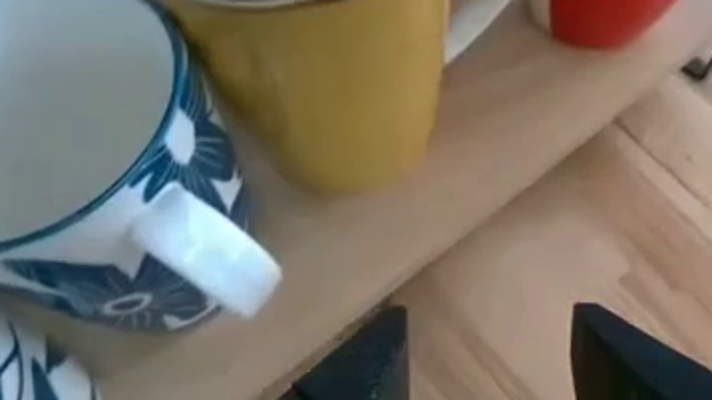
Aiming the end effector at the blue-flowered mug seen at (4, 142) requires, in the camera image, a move up.
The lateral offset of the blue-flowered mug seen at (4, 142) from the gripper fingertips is 12.8 cm left.
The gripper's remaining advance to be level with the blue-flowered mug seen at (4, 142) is 7.6 cm.
